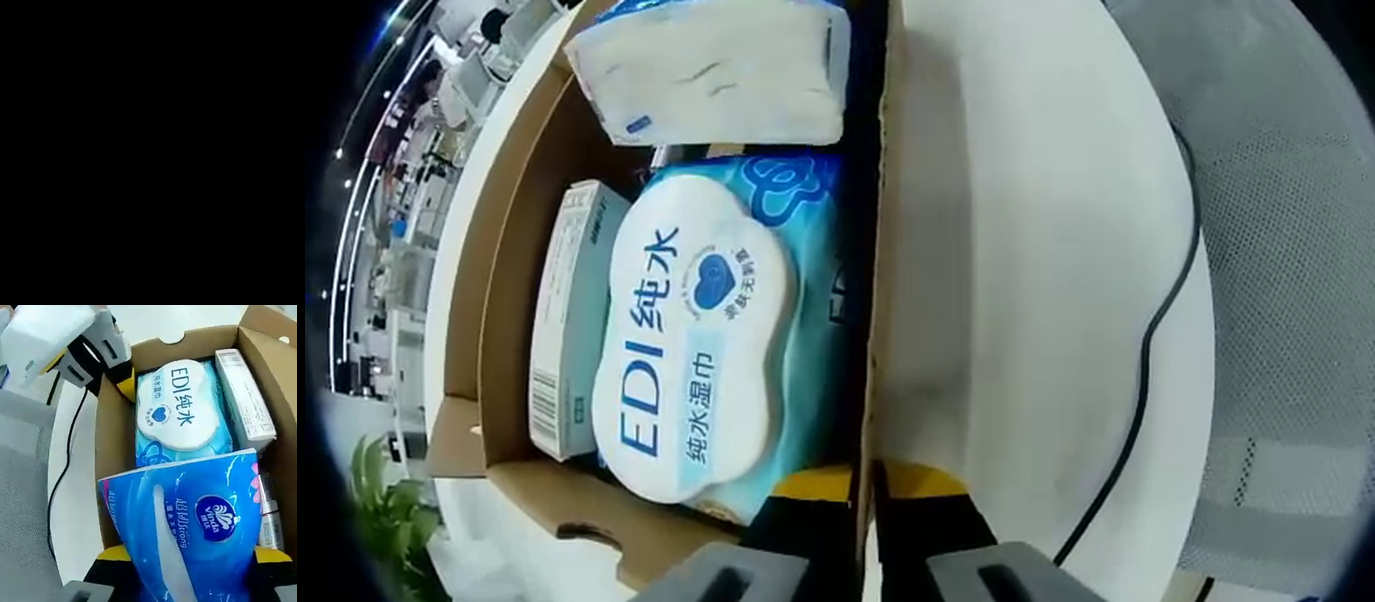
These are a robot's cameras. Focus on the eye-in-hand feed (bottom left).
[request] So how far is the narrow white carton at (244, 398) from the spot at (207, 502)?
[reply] 4.3 in
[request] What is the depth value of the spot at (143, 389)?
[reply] 6.7 in
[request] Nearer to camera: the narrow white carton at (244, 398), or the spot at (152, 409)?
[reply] the narrow white carton at (244, 398)
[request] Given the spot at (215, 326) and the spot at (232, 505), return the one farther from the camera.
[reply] the spot at (215, 326)
